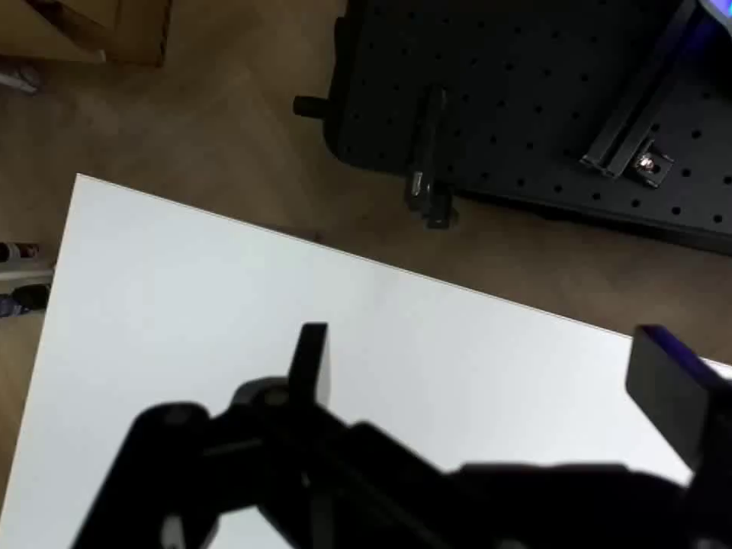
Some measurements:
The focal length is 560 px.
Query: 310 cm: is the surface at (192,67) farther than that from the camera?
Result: No
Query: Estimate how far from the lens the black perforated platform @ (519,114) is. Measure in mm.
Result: Around 549 mm
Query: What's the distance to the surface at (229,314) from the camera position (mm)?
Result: Around 586 mm
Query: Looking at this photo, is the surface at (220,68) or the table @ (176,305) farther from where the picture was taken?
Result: The surface at (220,68)
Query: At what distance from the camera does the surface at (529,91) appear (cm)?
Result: Around 54.5 cm
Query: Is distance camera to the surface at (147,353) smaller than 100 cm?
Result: Yes
